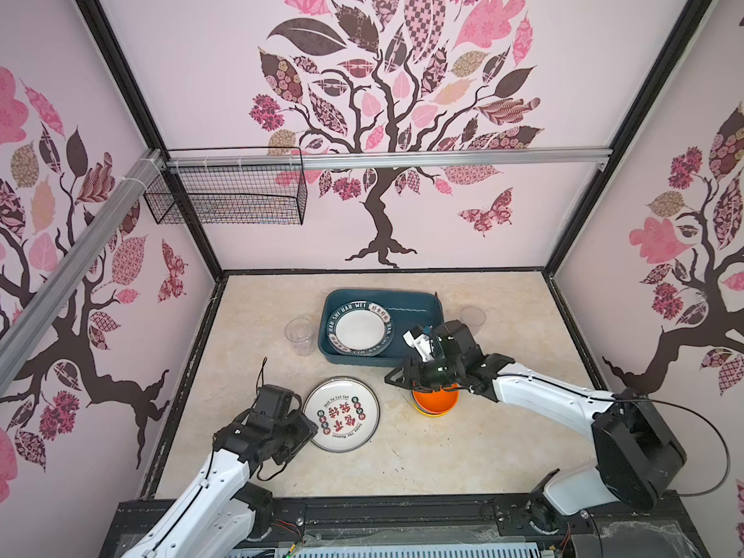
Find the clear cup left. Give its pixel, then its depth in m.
(300, 330), 1.047 m
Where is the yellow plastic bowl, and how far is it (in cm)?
(428, 414), 84.9 cm
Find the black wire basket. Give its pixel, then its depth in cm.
(174, 197), 99.6 cm
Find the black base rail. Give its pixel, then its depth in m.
(656, 535), 0.738 m
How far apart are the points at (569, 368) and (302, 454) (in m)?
0.759
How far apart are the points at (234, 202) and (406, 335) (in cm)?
67.8
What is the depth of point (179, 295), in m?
1.051
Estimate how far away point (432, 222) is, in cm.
115.1
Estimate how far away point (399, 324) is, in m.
1.065
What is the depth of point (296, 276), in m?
1.239
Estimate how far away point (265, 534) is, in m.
0.733
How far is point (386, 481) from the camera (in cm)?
81.7
